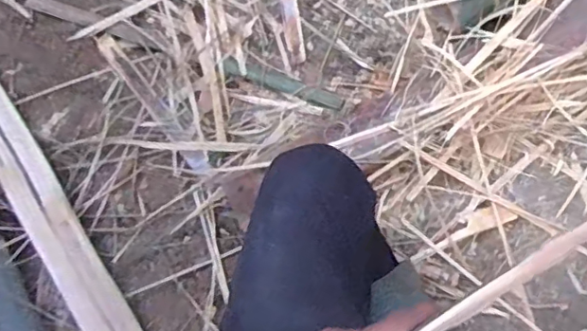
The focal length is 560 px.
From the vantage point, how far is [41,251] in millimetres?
833

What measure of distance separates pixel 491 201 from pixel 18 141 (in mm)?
664

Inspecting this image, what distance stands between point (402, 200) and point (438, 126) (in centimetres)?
11.5

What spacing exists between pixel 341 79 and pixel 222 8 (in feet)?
0.699

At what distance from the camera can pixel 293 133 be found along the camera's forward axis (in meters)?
0.820

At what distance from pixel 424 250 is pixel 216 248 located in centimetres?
28.4

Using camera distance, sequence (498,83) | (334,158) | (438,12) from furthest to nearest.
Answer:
(438,12), (498,83), (334,158)

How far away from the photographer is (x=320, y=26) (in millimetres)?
868

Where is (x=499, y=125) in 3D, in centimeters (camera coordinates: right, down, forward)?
(29.2, -5.7, 75.7)

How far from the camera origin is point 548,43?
754mm

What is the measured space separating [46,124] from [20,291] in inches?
9.21

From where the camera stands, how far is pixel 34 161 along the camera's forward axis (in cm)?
87.7

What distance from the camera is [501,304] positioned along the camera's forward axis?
0.698m

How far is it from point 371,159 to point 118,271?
14.68 inches

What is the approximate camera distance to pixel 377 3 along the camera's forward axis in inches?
33.88

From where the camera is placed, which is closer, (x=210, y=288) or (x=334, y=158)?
(x=334, y=158)

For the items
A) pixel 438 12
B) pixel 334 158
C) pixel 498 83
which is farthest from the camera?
pixel 438 12

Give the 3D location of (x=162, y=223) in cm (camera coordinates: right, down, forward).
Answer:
(-17.4, 8.1, 83.6)

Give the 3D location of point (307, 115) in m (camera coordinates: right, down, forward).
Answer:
(0.025, -0.072, 0.823)

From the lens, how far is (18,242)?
832mm

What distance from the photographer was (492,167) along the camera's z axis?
2.463ft

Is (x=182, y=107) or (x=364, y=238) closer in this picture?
(x=364, y=238)

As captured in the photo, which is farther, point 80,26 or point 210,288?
point 80,26
